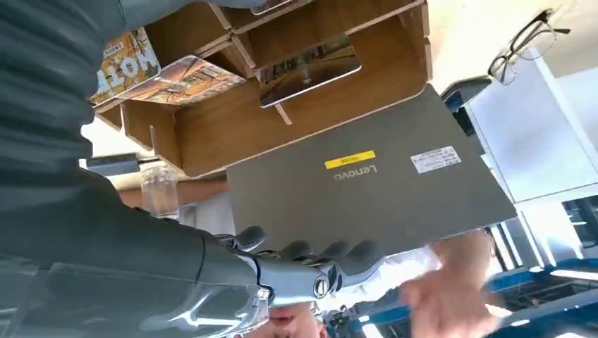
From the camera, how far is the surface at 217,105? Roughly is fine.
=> 25 cm
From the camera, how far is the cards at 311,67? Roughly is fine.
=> 17 cm
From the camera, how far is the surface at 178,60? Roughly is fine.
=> 16 cm
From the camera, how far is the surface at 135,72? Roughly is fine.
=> 17 cm
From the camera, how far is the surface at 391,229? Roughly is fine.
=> 39 cm
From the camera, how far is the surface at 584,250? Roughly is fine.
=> 479 cm
